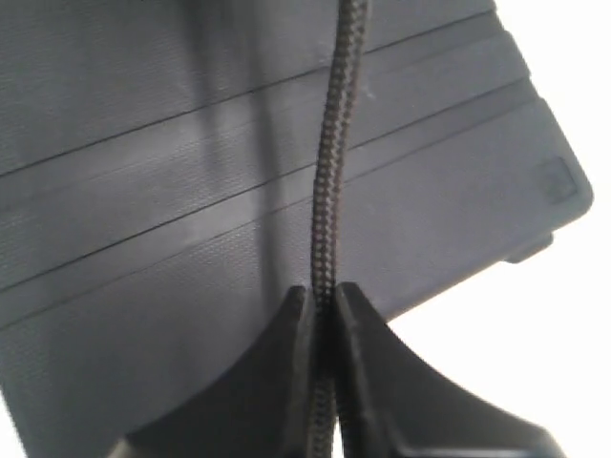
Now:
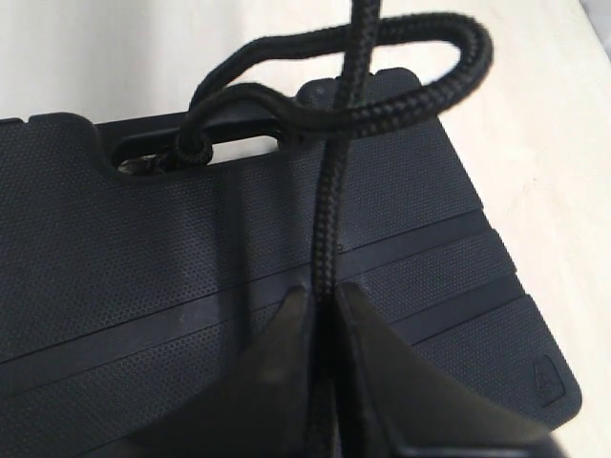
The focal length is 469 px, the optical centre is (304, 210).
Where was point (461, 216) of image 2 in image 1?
[473, 18]
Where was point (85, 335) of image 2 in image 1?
[86, 144]
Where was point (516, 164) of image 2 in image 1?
out of view
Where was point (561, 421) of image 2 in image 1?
[571, 218]
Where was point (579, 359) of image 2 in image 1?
[594, 177]
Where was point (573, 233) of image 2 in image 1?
[597, 51]
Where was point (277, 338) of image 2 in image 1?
on the gripper
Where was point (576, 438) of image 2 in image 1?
[585, 250]
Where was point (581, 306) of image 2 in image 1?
[601, 126]
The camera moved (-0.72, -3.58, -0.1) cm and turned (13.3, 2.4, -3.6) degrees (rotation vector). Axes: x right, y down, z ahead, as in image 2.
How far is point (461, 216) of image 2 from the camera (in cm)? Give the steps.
In image 1: (473, 18)
Lens distortion: small
Without the rotation = (473, 18) rotated by (-13.3, -2.4, 3.6) degrees = (449, 147)
Shift in y = 147 − 216 = -69 px
Pixels from centre = 147 − 210 = -63 px
Depth = (focal length × move down − pixels from centre × move ahead) ÷ shift = (469 × (-3.58) − (-63) × (-0.1)) ÷ (-69) = (-1679.02 − 6.3) ÷ (-69) = -1685.32 ÷ (-69) = 24.4 cm
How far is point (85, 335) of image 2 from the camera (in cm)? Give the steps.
In image 1: (86, 144)
Lens distortion: small
Without the rotation = (86, 144) rotated by (-13.3, -2.4, 3.6) degrees = (65, 239)
Shift in y = 239 − 335 = -96 px
Pixels from centre = 239 − 210 = 29 px
Depth = (focal length × move down − pixels from centre × move ahead) ÷ shift = (469 × (-3.58) − 29 × (-0.1)) ÷ (-96) = (-1679.02 − (-2.9)) ÷ (-96) = -1676.12 ÷ (-96) = 17.5 cm
